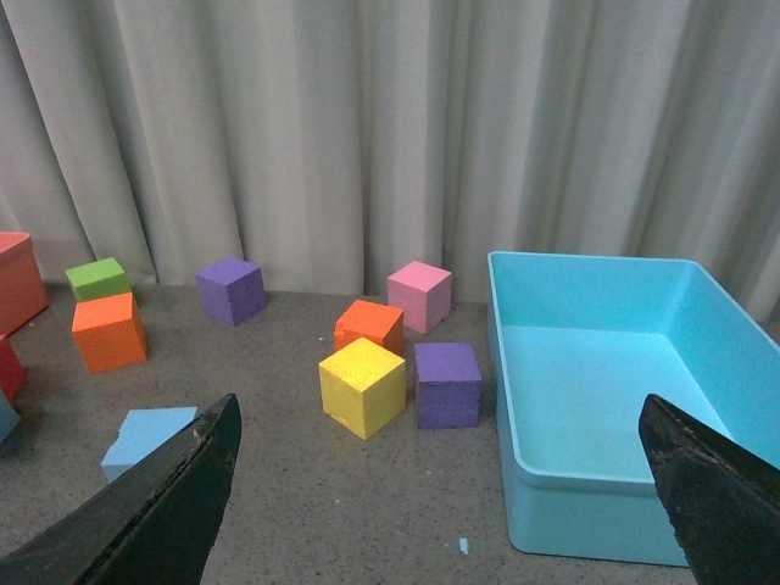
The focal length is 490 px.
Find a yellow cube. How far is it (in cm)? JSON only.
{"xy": [363, 377], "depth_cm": 44.0}
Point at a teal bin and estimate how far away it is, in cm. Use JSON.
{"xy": [591, 334], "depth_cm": 60.6}
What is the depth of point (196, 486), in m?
0.081
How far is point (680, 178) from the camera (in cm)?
61.9
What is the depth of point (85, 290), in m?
0.603
